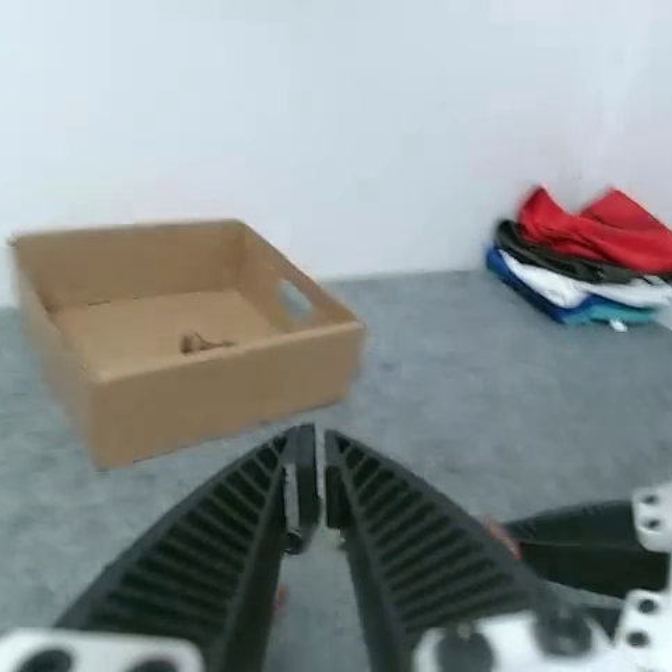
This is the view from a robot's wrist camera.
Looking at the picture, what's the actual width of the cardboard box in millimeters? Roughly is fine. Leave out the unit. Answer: 202
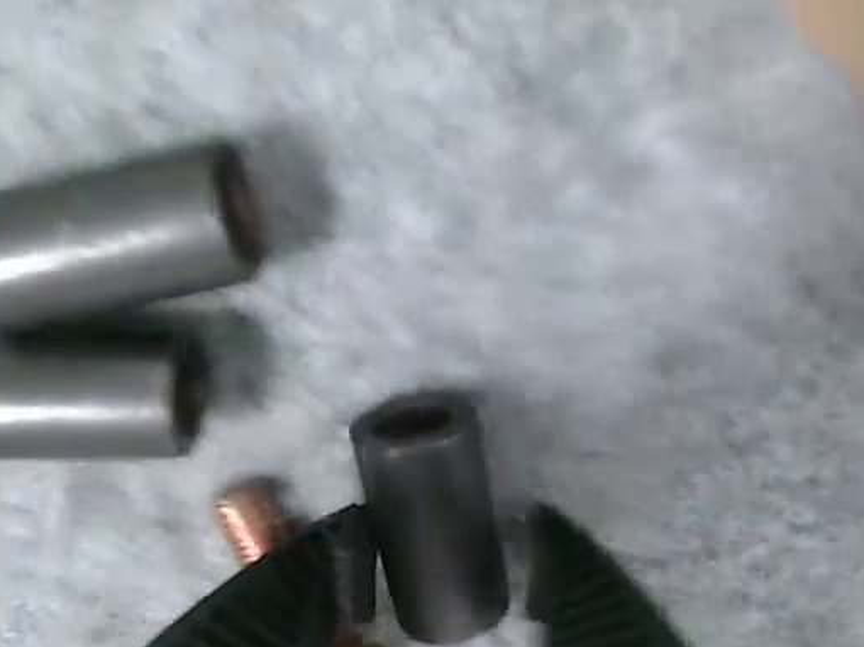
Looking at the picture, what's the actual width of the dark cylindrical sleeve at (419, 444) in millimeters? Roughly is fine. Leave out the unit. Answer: 18
